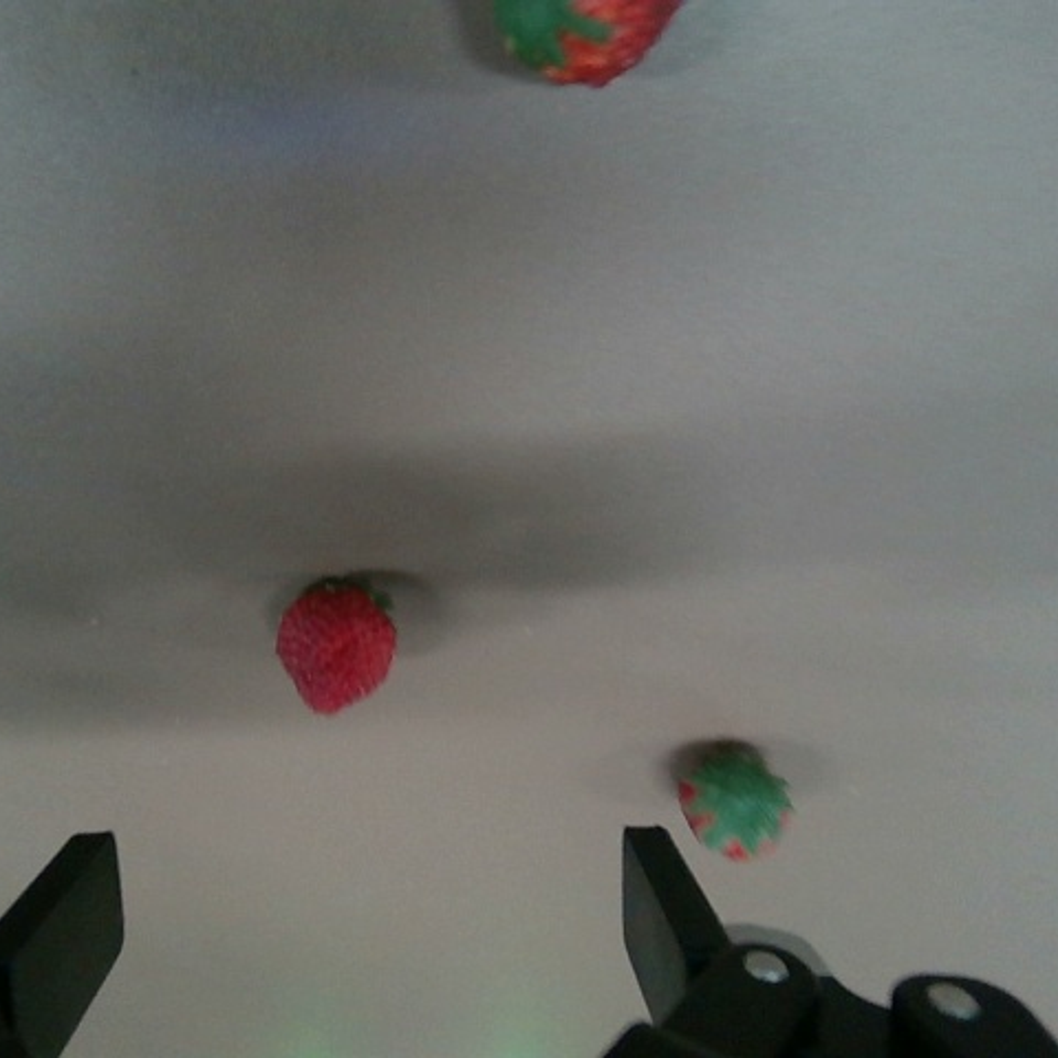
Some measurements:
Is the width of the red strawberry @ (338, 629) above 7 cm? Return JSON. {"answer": false}
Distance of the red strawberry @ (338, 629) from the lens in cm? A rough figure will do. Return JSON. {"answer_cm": 22}
